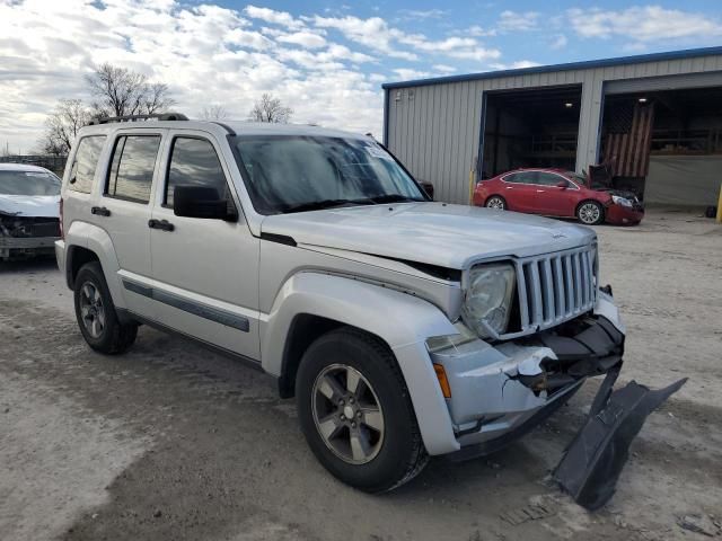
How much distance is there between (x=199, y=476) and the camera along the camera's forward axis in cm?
312

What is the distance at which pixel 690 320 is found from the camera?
6.12 m

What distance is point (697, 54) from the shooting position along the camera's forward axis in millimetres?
17078

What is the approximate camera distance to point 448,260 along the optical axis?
8.38ft

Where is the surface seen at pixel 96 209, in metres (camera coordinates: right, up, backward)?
(-2.16, 0.50, -4.67)

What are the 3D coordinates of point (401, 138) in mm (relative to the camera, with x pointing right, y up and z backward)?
(1702, 5633, -24281)

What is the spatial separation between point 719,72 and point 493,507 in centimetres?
1880

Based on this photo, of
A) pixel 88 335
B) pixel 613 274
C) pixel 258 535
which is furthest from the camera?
pixel 613 274

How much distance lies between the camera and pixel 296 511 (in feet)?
9.25

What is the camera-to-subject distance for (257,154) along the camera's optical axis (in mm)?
3678

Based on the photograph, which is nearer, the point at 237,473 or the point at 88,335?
the point at 237,473

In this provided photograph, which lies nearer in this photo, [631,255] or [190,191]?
[190,191]

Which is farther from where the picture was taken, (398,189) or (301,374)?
(398,189)

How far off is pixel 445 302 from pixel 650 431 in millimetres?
2062

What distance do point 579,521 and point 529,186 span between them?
14959mm

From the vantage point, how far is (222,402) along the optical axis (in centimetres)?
407

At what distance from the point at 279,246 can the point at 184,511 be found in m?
1.44

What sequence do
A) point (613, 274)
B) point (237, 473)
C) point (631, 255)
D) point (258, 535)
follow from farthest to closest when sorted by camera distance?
1. point (631, 255)
2. point (613, 274)
3. point (237, 473)
4. point (258, 535)

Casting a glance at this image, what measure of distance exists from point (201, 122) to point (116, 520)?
8.22 feet

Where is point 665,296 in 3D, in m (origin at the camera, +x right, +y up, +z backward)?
(3.82, -0.33, -7.18)

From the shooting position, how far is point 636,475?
3164mm

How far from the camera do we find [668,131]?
27.2 metres

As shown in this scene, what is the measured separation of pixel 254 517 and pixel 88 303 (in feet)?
10.2
